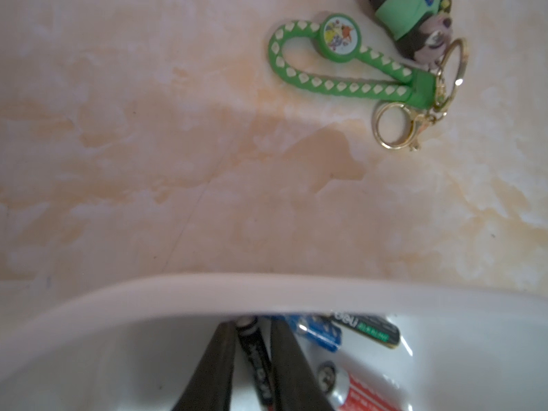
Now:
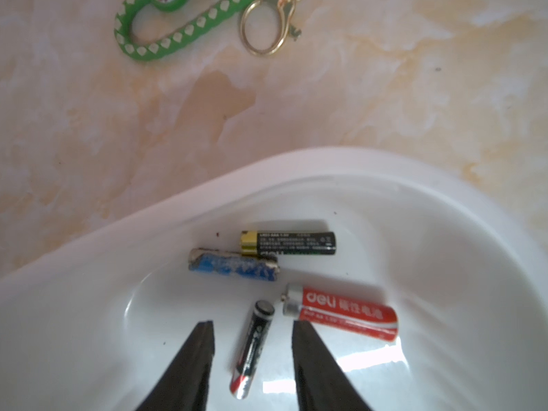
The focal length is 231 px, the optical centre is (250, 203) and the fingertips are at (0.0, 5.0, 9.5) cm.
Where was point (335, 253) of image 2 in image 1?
[392, 347]
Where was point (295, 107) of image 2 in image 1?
[392, 203]
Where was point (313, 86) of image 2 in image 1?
[410, 194]
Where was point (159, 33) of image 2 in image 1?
[307, 67]
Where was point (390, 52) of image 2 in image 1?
[468, 204]
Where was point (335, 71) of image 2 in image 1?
[430, 193]
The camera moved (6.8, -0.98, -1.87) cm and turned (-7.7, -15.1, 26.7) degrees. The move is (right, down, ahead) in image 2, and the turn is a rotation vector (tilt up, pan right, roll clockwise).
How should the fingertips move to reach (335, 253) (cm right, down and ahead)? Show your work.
Match in image 1: (392, 347)
Lens distortion: small
With the camera's turn undone = (392, 347) rotated by (7.7, 15.1, -26.7) degrees = (539, 232)
Shift in x = 539 − 335 = 204 px
Pixels from centre = 539 − 250 = 289 px
Depth = (focal length × move right − pixels from centre × move ahead) / shift = (231 × 6.8 − 289 × (-1.87)) / 204 = (1570.8 − (-540.43)) / 204 = 2111.23 / 204 = 10.3 cm
Right of the camera = (x − centre x) × depth / focal length = (335 − 250) × 10.3 / 231 = 3.8 cm
Down from the camera = (y − centre y) × depth / focal length = (253 − 203) × 10.3 / 231 = 2.2 cm
Offset = (right, down, depth) − fingertips = (3.8, 2.2, 10.3) − (0.0, 5.0, 9.5) = (3.8, -2.8, 0.8) cm
Between the fingers? no
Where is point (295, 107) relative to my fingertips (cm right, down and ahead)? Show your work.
Match in image 1: (392, 203)
Lens distortion: small
With the camera's turn undone = (392, 203) rotated by (7.7, 15.1, -26.7) degrees = (470, 71)
Shift in x = 470 − 295 = 175 px
Pixels from centre = 470 − 250 = 220 px
Depth = (focal length × move right − pixels from centre × move ahead) / shift = (231 × 6.8 − 220 × (-1.87)) / 175 = (1570.8 − (-411.4)) / 175 = 1982.2 / 175 = 11.3 cm
Right of the camera ≈ 2.2 cm
Down from the camera ≈ -4.4 cm
Offset = (right, down, depth) − fingertips = (2.2, -4.4, 11.3) − (0.0, 5.0, 9.5) = (2.2, -9.4, 1.8) cm
Between the fingers? no
